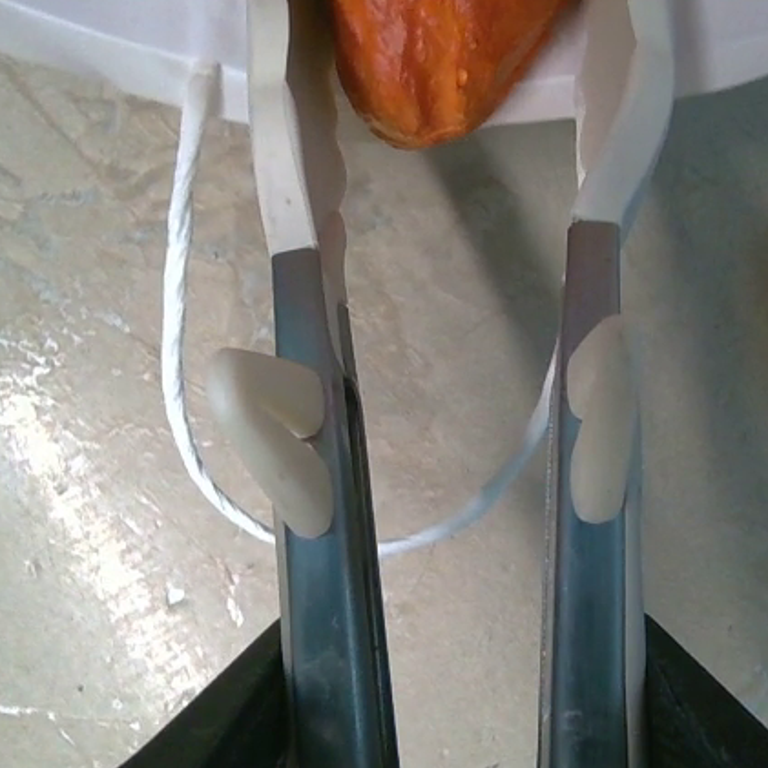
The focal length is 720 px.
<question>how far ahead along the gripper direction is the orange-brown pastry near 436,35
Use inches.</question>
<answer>2.3in</answer>
